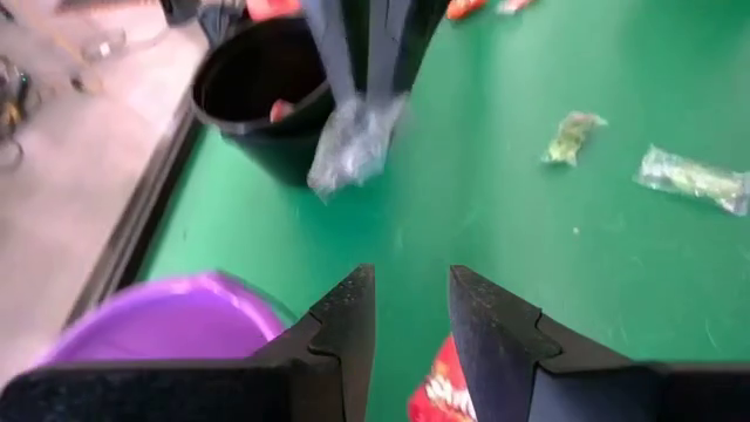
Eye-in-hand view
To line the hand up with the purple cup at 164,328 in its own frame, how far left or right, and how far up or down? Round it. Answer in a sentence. Go 6 inches left and 4 inches down.
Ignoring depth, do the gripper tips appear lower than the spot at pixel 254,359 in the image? No.
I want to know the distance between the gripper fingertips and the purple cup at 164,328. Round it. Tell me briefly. 8 inches.
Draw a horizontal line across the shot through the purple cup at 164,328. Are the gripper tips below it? No.
